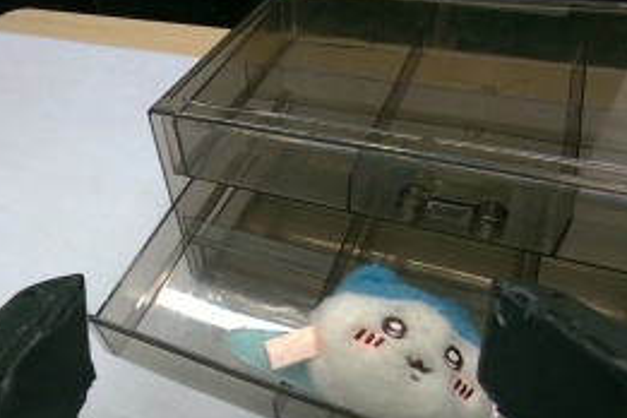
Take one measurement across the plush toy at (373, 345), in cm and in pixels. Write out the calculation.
Actual size ≈ 4.7 cm
Opposite edges: (348, 408), (400, 281)
Size in the image = √((400 - 348)² + (408 - 281)²) = 137 px
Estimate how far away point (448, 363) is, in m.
0.16
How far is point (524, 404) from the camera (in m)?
0.09
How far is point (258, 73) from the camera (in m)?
0.26
